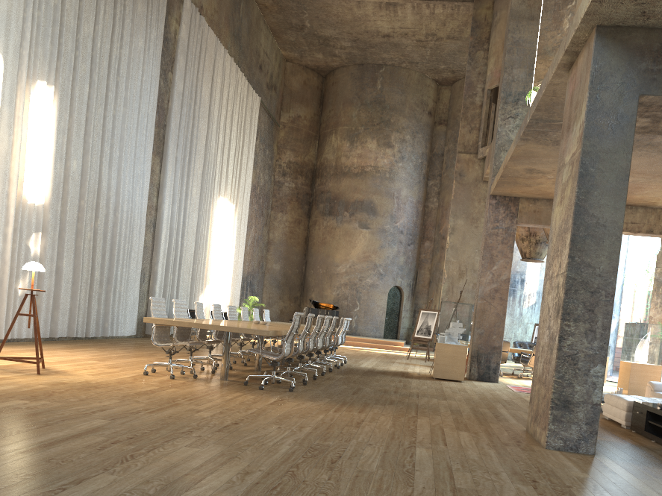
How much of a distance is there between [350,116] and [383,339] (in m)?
9.52

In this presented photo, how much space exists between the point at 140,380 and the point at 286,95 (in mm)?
22748

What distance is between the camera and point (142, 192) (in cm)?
1562

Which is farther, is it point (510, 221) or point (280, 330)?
point (510, 221)

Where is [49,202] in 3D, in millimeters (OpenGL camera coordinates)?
(-4955, 781, -11833)

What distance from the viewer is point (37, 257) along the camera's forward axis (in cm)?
1149

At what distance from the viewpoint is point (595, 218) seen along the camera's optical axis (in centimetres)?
602

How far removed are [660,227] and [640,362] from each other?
1806 cm

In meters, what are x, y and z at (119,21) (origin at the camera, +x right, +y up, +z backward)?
(-4.29, 4.53, -14.15)

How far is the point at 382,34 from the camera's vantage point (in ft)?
84.1

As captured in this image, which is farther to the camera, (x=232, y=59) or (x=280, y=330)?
(x=232, y=59)

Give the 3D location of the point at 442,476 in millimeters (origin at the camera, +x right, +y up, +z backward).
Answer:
(765, -1547, -4295)

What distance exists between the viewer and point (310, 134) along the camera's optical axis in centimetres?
2979

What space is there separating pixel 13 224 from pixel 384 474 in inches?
346

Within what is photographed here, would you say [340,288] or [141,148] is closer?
[141,148]

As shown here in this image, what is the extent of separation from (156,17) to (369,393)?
1100 centimetres

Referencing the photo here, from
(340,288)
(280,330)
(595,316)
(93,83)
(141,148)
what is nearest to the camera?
(595,316)

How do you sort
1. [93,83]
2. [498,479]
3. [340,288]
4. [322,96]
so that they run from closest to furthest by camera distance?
[498,479]
[93,83]
[340,288]
[322,96]

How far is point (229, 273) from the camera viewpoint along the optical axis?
74.5 feet

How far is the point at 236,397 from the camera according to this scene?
7.19m

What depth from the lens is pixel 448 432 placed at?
6.17m

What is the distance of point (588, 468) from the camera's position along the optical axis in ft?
16.7

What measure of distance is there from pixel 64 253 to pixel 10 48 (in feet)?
11.5
